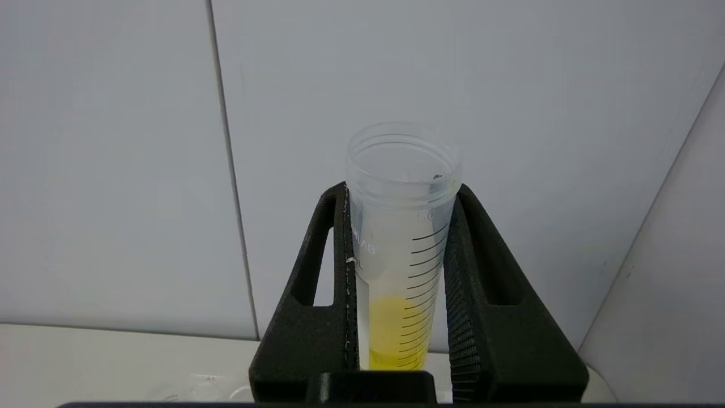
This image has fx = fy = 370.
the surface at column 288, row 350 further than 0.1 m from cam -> Nope
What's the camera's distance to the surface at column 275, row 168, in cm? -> 33.8
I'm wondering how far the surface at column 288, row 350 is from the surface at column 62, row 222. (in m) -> 0.427
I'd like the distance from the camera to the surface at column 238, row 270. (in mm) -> 403
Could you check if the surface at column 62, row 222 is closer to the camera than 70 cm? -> Yep
